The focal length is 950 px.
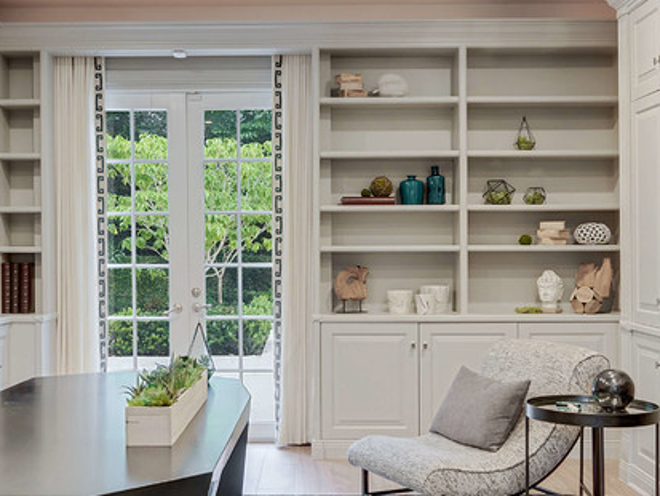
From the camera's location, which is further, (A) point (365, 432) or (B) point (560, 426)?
(A) point (365, 432)

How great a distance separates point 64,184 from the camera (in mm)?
6016

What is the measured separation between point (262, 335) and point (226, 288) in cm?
39

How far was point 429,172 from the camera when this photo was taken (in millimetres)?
6242

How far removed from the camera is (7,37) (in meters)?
5.91

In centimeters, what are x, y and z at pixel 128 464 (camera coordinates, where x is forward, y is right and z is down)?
(217, -47, 50)

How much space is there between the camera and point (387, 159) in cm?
613

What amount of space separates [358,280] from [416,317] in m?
0.50

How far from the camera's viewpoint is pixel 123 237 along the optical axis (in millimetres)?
6279

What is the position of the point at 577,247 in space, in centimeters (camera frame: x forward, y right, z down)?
(598, 154, 0)

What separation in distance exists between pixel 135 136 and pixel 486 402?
3.24 metres

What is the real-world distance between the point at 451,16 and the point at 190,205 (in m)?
2.09

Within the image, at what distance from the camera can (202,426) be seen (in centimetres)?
263

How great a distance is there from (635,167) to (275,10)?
2423mm

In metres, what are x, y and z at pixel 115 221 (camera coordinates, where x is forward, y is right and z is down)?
(6.27, -1.43, -0.17)

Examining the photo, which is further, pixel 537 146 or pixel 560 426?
pixel 537 146

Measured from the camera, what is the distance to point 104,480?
202 cm

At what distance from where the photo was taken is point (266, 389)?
6274 mm

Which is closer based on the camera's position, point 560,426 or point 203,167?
point 560,426

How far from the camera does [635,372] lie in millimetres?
5253

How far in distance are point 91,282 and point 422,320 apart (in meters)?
2.14
